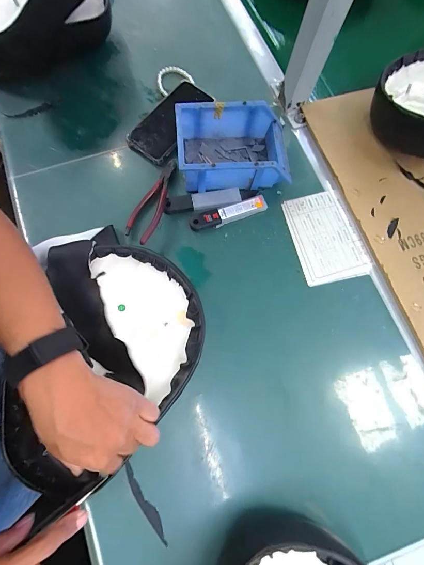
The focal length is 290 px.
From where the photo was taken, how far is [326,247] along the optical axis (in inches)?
18.69

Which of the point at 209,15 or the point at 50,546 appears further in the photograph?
the point at 209,15

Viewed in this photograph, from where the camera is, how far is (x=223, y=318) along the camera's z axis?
446 mm

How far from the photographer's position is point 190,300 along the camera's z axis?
0.39 metres

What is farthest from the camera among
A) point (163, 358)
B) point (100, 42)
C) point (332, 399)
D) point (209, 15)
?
point (209, 15)

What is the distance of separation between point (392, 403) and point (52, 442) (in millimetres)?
422

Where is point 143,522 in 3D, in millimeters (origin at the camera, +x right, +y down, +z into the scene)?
(-85, 297, 372)

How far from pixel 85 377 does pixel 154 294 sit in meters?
0.15

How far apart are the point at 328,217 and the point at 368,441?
0.34 metres

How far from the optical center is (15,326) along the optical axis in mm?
244

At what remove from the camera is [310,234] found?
479 millimetres

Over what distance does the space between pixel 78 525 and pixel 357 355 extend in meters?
0.39

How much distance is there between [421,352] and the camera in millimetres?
434

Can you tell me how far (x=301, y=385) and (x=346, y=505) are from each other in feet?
0.51

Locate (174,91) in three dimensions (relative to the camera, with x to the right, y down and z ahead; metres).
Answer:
(-0.069, -0.355, 0.527)

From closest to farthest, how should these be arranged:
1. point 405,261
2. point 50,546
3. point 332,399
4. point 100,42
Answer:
point 50,546
point 332,399
point 405,261
point 100,42

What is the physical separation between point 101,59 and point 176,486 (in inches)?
28.41

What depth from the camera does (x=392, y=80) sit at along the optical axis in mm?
491

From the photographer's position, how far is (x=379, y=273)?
0.47 metres

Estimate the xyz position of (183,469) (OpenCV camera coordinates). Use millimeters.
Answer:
(-37, 244, 392)

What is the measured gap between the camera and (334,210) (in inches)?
19.20

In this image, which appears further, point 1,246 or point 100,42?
point 100,42
